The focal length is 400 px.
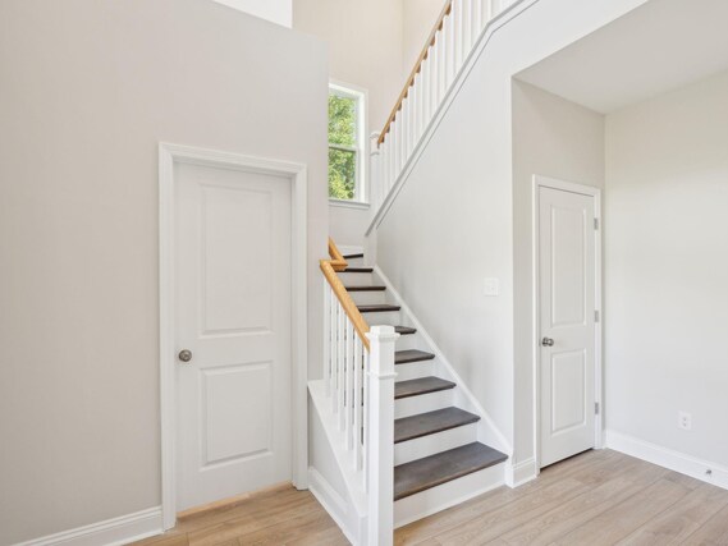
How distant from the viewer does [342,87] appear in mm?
4822

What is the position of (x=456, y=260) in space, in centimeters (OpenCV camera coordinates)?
(71, -10, 303)

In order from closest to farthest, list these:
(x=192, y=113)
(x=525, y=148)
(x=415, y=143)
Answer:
(x=192, y=113), (x=525, y=148), (x=415, y=143)

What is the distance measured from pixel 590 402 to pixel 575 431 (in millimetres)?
276

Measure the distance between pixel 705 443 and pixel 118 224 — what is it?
3849 millimetres

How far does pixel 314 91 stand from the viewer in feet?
8.61

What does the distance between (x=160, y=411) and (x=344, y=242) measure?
2.75 meters

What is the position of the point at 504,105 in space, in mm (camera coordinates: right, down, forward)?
(950, -1128, 2636)

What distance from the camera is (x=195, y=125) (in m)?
2.26

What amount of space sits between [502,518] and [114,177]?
281cm

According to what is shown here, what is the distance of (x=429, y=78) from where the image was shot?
3370 millimetres

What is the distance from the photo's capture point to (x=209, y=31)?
7.49 feet

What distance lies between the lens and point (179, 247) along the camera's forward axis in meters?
2.29

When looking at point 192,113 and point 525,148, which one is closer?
point 192,113

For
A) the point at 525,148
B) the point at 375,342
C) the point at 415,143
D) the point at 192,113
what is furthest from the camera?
the point at 415,143

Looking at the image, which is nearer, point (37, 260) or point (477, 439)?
point (37, 260)

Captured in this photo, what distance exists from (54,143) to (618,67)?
320cm

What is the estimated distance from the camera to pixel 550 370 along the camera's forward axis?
281 cm

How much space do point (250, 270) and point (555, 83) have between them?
2406 millimetres

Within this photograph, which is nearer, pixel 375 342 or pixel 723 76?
pixel 375 342

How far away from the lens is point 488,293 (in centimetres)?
276

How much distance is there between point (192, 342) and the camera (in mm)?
2321

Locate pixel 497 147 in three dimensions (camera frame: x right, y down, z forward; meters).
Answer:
(0.91, -0.86, 2.68)
